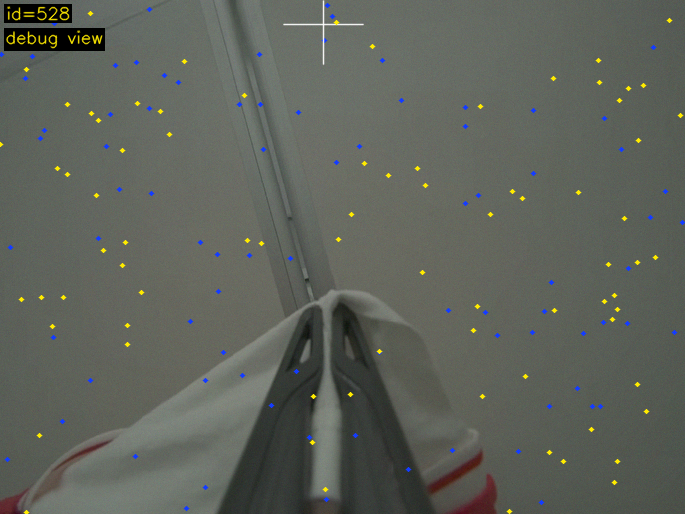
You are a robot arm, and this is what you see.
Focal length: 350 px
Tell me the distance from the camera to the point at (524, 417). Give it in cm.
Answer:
42.6 centimetres
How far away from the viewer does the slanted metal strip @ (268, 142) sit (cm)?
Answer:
50.5 centimetres
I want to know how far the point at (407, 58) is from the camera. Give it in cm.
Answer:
47.7 centimetres
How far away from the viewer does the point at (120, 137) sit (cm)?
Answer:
52.5 centimetres
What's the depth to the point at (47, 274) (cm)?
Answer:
53.5 centimetres
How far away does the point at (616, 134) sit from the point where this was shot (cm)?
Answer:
43.0 centimetres
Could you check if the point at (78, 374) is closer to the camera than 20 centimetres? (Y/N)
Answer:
N
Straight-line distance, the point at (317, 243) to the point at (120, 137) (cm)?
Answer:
34.4 centimetres
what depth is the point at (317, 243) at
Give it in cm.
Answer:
48.9 centimetres
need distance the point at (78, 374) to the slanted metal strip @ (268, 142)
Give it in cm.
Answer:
47.2 centimetres
